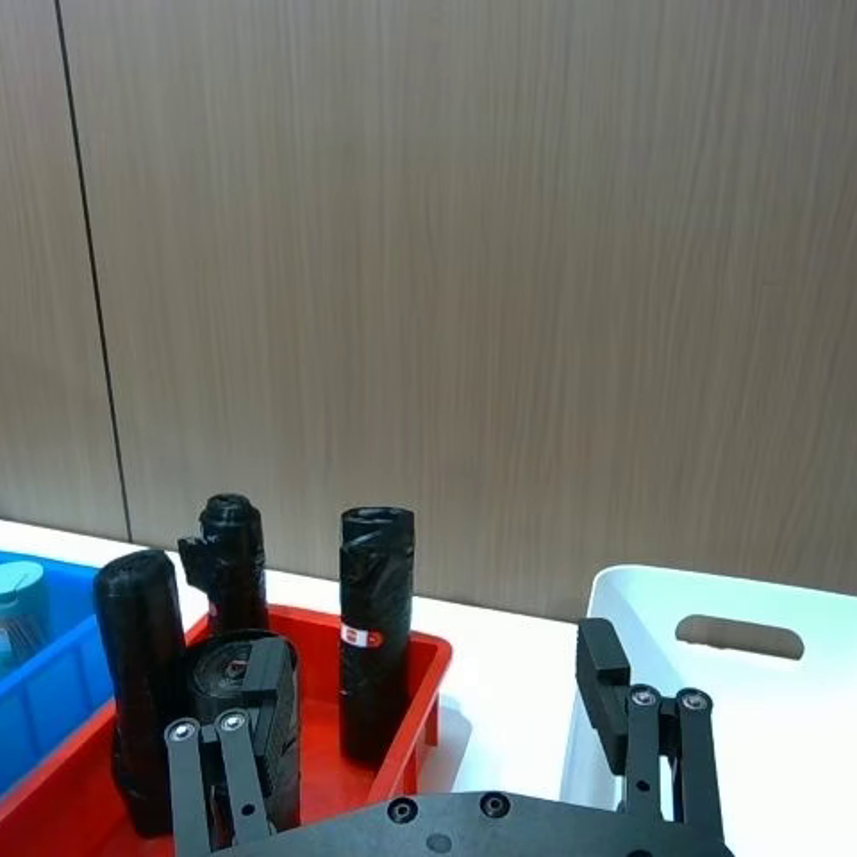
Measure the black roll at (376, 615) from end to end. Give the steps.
Physical size ≈ 16.3 cm
Edges: (376, 507), (376, 763)
Size in pixels = 763 − 507 = 256 px
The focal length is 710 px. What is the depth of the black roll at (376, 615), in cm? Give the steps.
Depth = focal length × physical size / size in pixels = 710 × 16.3 / 256 = 45.2 cm
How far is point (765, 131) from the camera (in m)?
0.463
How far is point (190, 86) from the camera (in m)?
0.579
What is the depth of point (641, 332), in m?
0.527
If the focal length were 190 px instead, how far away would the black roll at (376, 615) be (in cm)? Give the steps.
Depth = focal length × physical size / size in pixels = 190 × 16.3 / 256 = 12.1 cm
